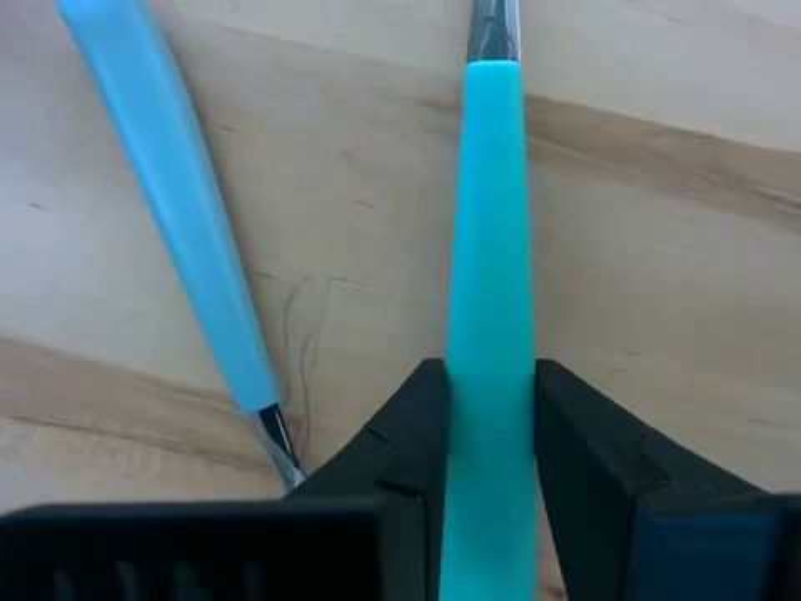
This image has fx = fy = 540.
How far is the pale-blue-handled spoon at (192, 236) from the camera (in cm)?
10.0
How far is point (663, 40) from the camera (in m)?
0.095
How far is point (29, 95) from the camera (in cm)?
10.5
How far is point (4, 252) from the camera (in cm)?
10.9
